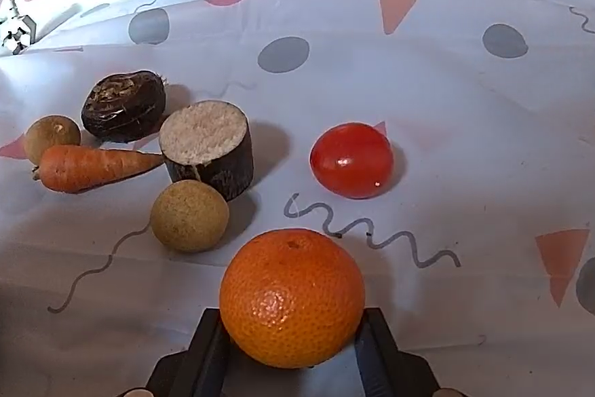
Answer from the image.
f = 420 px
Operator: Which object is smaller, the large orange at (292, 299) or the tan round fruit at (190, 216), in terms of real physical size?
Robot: The tan round fruit
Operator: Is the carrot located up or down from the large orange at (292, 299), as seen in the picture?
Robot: Up
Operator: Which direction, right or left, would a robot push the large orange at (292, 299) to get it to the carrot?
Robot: Left
